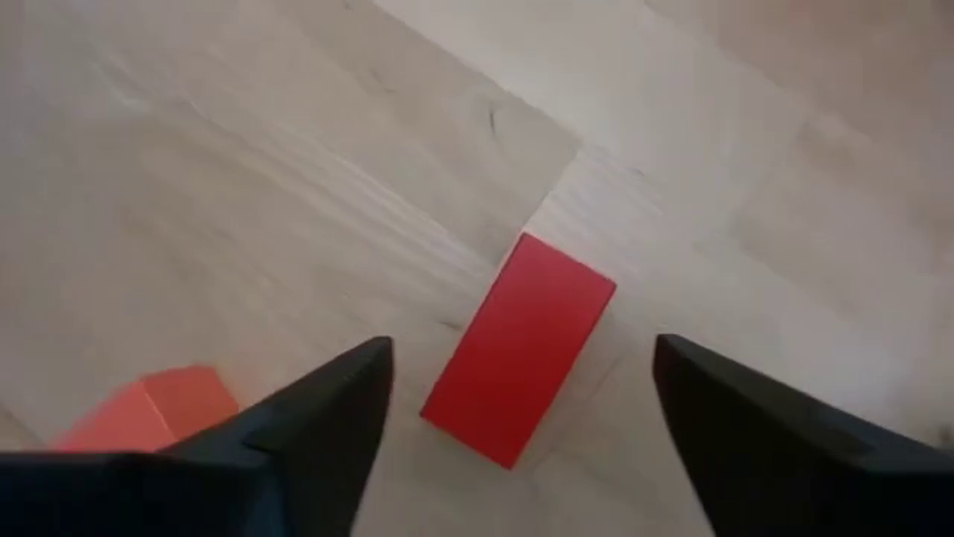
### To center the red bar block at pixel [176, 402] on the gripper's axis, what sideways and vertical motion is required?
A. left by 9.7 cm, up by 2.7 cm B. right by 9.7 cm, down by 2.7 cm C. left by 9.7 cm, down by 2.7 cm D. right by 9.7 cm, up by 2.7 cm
C

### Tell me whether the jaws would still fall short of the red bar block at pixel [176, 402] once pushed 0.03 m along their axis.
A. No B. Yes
A

